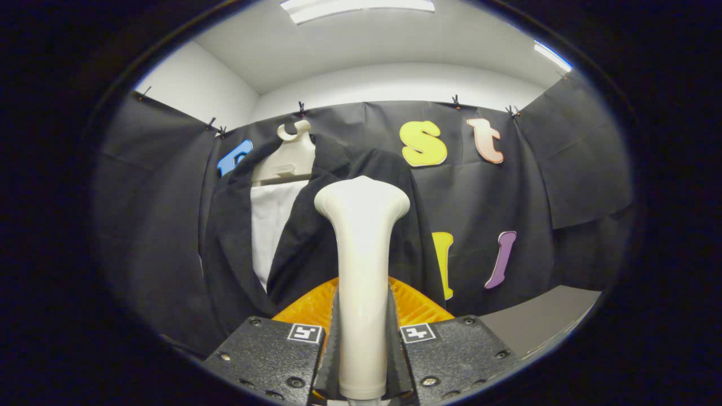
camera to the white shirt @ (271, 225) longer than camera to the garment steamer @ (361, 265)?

Yes

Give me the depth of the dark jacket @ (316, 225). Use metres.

0.203 metres

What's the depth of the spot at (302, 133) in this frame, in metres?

0.299 metres

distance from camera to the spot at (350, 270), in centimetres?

11.6 centimetres

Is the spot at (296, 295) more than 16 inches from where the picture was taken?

No

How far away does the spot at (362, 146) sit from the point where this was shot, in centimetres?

68.5 centimetres

